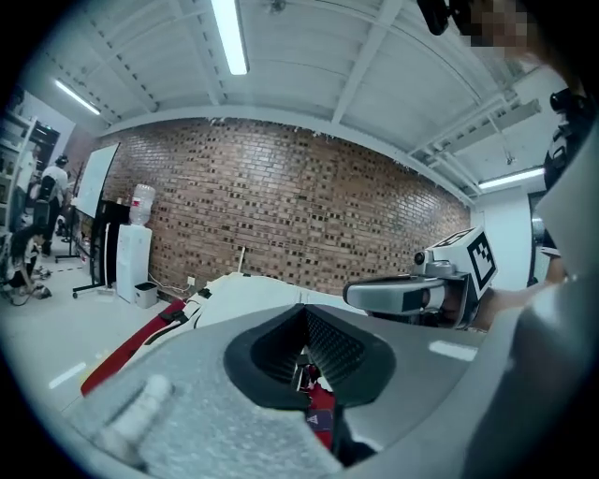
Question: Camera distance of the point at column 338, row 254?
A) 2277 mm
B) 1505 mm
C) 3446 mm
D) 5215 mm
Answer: B

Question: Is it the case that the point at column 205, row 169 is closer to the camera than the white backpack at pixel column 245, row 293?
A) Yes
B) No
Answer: B

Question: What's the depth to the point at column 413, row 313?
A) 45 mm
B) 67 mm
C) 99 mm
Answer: C

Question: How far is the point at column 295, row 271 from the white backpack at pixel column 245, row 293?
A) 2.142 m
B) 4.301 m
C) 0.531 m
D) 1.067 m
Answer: D

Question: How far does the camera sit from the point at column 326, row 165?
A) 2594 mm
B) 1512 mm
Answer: B

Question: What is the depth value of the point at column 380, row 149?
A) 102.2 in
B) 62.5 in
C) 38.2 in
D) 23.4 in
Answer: B

